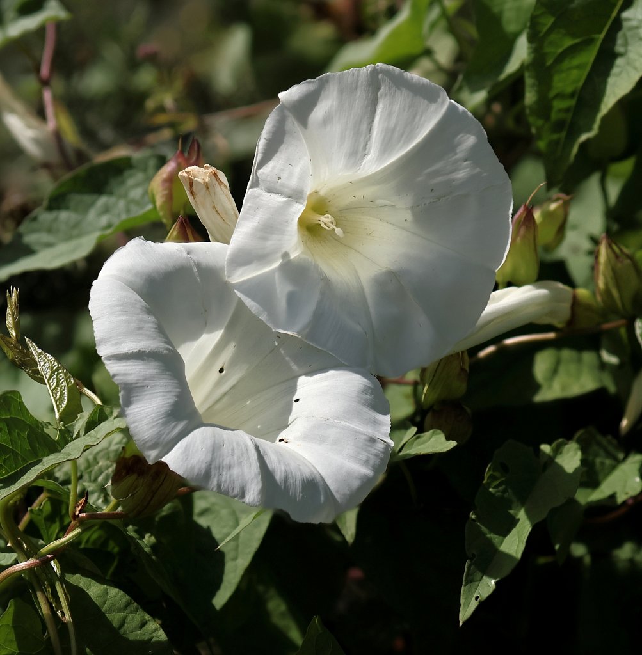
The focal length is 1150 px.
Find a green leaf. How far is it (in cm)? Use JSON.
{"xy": [513, 512], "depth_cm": 23.0}
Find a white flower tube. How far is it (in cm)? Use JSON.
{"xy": [372, 219], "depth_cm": 24.5}
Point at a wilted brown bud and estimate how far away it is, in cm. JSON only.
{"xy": [172, 185], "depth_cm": 26.4}
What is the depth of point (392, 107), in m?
0.224
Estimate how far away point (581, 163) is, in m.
0.298
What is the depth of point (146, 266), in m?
0.215
